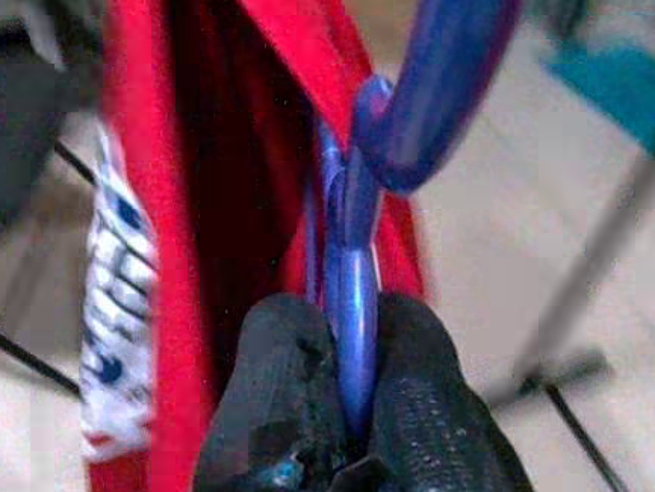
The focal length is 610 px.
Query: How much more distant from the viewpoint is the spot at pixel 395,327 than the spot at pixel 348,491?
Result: 2.1 cm
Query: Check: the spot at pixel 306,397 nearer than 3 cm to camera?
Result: no
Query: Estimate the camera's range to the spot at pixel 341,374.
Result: 7.3 cm
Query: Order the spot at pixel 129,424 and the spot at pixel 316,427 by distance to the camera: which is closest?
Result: the spot at pixel 316,427
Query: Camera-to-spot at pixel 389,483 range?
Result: 6.1 cm
